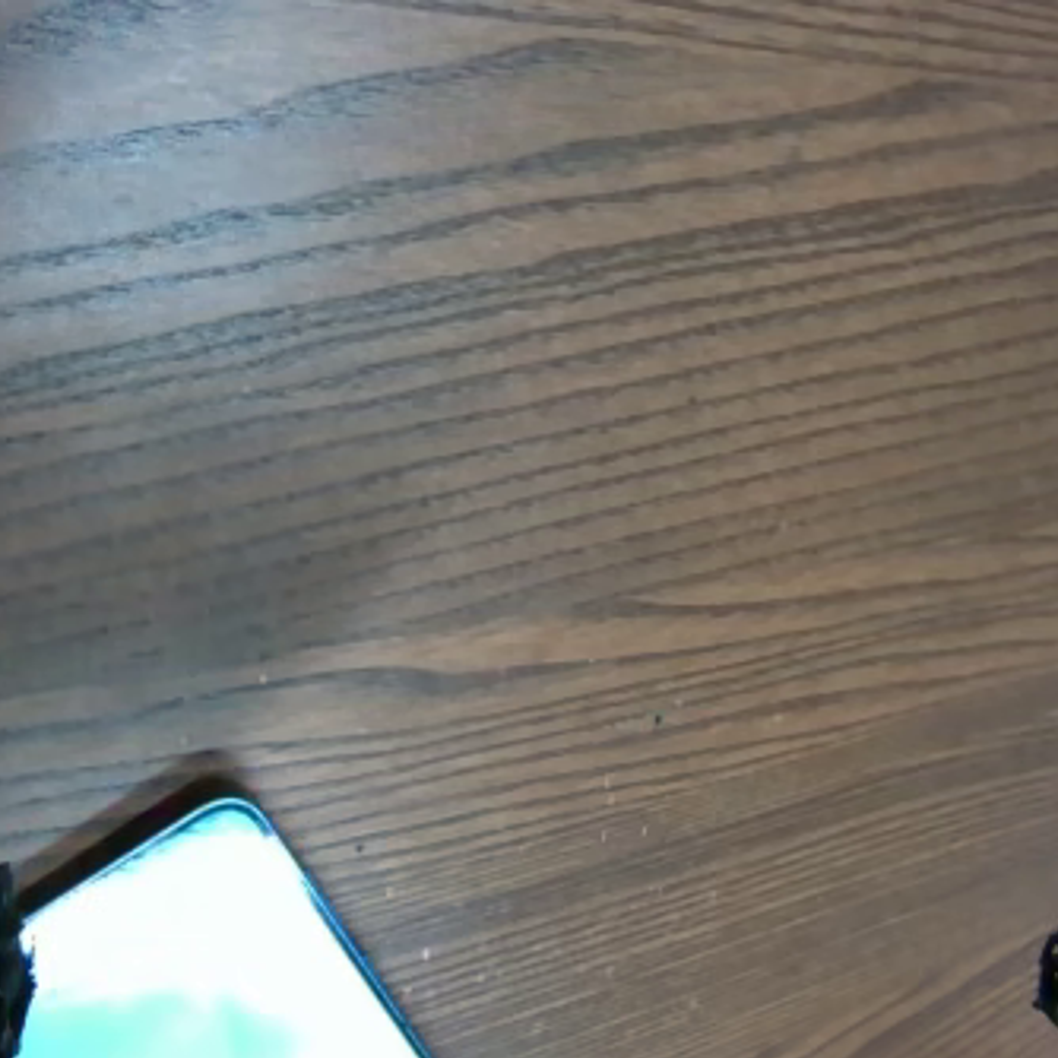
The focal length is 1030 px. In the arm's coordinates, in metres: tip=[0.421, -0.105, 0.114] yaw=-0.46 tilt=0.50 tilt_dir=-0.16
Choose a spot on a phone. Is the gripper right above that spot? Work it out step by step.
Phone: pixel (213, 1031)
Spot straight below the gripper: (220, 575)
Offset right in the image ≈ -0.010 m
Offset up in the image ≈ -0.100 m
Image right, in the arm's axes = (cos(yaw), sin(yaw)) = (cos(-0.46), sin(-0.46)) = (0.896, -0.444)
Image up, in the arm's axes = (-sin(yaw), cos(yaw)) = (0.444, 0.896)
Move = offset right · image right + offset up · image up = -0.010 · (0.896, -0.444) + (-0.100) · (0.444, 0.896) = (-0.053, -0.085) m
New position = tip + move = (0.421, -0.105) + (-0.053, -0.085) = (0.368, -0.190) m
Length of the move = √((-0.053)² + (-0.085)²) = 0.100 m
Lined up (within 0.02 m)? 0.100 ≥ 0.02, so no
